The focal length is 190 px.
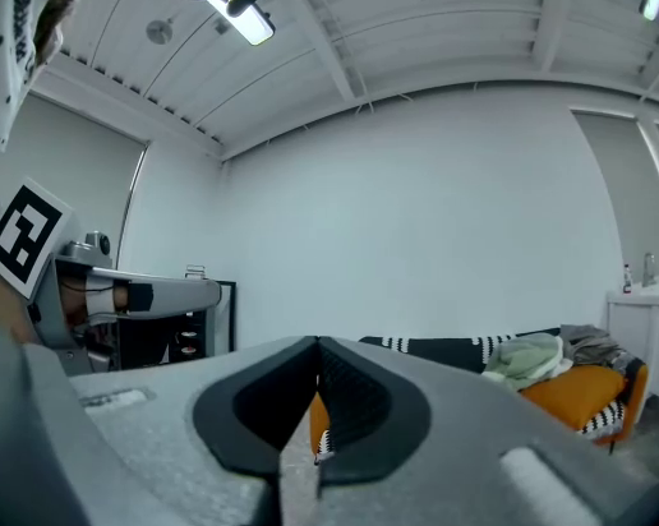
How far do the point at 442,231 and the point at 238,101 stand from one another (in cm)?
220.7

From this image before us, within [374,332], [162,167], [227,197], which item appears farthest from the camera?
[227,197]

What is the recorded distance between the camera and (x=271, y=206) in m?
1.825

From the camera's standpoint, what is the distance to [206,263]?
2.060 metres

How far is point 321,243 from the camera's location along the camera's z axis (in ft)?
5.143

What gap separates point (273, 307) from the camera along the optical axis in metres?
1.696

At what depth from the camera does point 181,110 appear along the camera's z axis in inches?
53.65

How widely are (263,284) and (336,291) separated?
0.728 m

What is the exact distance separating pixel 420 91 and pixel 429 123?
421 millimetres

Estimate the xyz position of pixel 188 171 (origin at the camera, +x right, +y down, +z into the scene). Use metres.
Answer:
(-1.656, -1.040, 1.780)

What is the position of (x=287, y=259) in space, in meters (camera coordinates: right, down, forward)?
(-0.365, -0.025, 1.680)

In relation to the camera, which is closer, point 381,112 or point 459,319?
point 459,319

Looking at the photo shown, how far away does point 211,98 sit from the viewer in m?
1.322

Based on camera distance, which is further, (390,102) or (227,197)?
(227,197)

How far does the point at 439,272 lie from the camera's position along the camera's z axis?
1.207m

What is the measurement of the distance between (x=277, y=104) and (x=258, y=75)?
0.364 meters

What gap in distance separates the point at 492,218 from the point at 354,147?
1.236m

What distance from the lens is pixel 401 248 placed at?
4.335 feet

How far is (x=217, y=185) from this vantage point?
7.093 feet

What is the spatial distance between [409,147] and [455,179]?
1.470 ft

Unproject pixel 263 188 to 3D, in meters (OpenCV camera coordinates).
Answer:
(-0.705, -0.796, 1.901)

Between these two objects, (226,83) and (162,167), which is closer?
(226,83)

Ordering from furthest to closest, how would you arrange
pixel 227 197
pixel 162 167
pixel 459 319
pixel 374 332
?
pixel 227 197
pixel 162 167
pixel 374 332
pixel 459 319
